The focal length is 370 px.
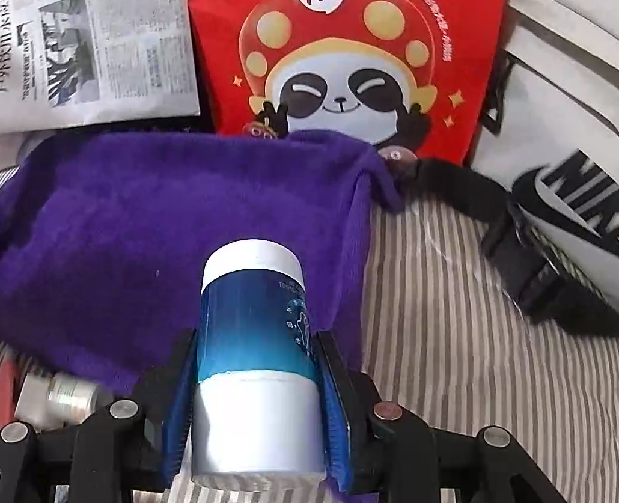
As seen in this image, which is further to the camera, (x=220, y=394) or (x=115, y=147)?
(x=115, y=147)

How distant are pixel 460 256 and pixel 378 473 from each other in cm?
22.5

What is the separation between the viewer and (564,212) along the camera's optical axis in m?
0.226

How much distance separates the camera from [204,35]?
0.243 meters

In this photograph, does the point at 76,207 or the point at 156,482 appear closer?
the point at 156,482

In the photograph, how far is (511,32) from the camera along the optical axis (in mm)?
205

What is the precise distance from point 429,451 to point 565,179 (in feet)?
0.774

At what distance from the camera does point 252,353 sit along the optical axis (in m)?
0.092

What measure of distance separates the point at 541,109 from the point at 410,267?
153 millimetres

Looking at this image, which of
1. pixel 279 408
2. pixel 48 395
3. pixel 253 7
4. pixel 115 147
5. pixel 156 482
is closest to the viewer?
pixel 156 482

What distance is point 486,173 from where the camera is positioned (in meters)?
0.284

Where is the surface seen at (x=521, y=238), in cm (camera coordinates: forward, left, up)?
(22.4, -14.6, 0.8)

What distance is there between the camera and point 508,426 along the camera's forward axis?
0.600 ft

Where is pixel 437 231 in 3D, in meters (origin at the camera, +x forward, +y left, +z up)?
(0.279, -0.101, 0.015)

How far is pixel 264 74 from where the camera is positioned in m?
0.262

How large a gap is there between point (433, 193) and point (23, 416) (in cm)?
34.5

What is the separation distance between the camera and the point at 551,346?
0.707ft

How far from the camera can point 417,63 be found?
9.20 inches

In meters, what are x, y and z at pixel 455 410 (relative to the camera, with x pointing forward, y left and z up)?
(0.192, -0.088, -0.092)

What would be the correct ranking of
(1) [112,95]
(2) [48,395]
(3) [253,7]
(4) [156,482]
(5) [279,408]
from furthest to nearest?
1. (1) [112,95]
2. (3) [253,7]
3. (2) [48,395]
4. (5) [279,408]
5. (4) [156,482]

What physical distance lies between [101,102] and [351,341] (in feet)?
0.941

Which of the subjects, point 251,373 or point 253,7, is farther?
point 253,7

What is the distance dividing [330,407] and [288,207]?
210 mm
